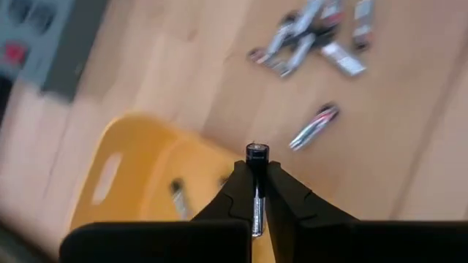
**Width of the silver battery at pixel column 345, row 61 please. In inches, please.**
Around 0.6 in across.

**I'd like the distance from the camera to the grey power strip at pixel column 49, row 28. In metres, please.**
Somewhere near 0.253 m.

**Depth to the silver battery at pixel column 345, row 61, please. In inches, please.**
Approximately 8.1 in.

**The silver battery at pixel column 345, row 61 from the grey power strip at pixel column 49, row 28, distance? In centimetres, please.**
Around 30.6 cm.

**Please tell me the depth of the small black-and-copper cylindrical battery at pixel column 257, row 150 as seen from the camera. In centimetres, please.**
Around 10.0 cm.

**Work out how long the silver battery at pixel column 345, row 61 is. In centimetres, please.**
About 3.8 cm.

